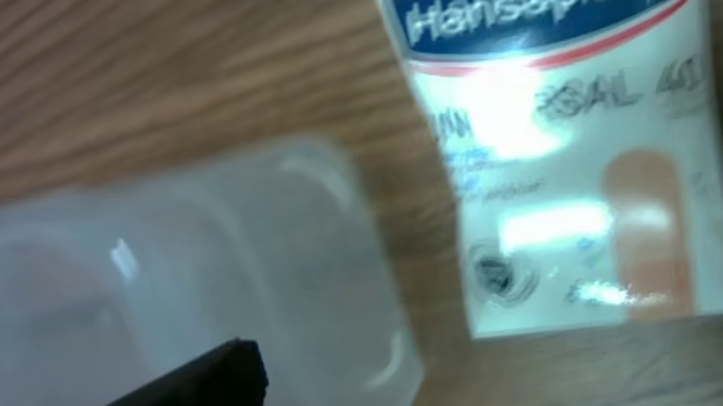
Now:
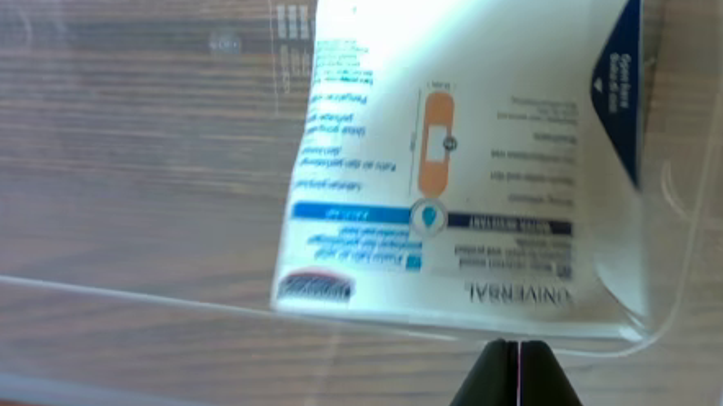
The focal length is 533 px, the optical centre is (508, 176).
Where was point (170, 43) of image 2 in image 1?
[74, 319]
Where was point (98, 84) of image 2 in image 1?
[44, 357]
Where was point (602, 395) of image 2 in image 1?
out of view
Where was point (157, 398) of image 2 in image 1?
out of view
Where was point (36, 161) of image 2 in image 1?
out of view
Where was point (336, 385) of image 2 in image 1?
out of view
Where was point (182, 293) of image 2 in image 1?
out of view
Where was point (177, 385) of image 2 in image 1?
out of view
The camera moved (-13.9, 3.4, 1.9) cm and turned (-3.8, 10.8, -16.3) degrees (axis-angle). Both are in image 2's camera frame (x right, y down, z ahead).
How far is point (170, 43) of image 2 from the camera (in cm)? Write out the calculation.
Match in image 1: (74, 319)
Lens distortion: small
Without the rotation = (74, 319) rotated by (3.8, -10.8, 16.3) degrees = (-144, 140)
Parallax in x = -144 - 170 = -314 px
Pixels from centre = -144 - 508 = -652 px
Depth = (focal length * move right - pixels from centre * move ahead) / parallax = (533 * (-13.9) - (-652) * 1.9) / (-314) = (-7408.7 - (-1238.8)) / (-314) = -6169.9 / (-314) = 19.6 cm
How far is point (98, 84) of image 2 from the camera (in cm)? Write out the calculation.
Match in image 1: (44, 357)
Lens distortion: small
Without the rotation = (44, 357) rotated by (3.8, -10.8, 16.3) degrees = (-198, 174)
Parallax in x = -198 - 98 = -296 px
Pixels from centre = -198 - 508 = -706 px
Depth = (focal length * move right - pixels from centre * move ahead) / parallax = (533 * (-13.9) - (-706) * 1.9) / (-296) = (-7408.7 - (-1341.4)) / (-296) = -6067.3 / (-296) = 20.5 cm
